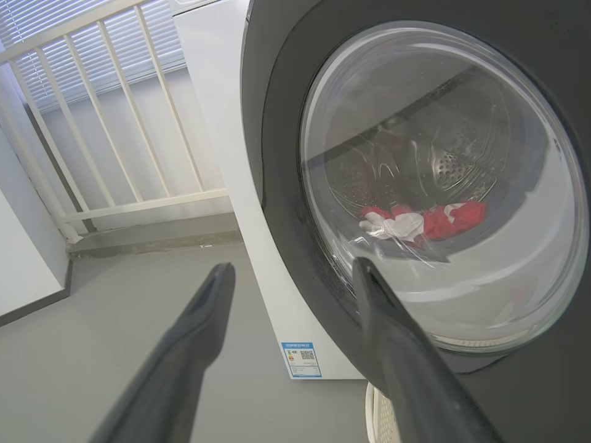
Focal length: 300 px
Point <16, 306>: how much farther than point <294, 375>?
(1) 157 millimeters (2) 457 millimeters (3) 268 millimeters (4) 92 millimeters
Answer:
(2) 457 millimeters
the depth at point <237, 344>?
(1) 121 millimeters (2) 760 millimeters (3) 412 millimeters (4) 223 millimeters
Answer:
(2) 760 millimeters
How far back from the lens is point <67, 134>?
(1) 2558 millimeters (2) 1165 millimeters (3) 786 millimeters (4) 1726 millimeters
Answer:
(2) 1165 millimeters
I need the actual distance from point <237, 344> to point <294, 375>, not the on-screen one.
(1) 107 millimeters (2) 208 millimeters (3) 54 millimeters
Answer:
(2) 208 millimeters
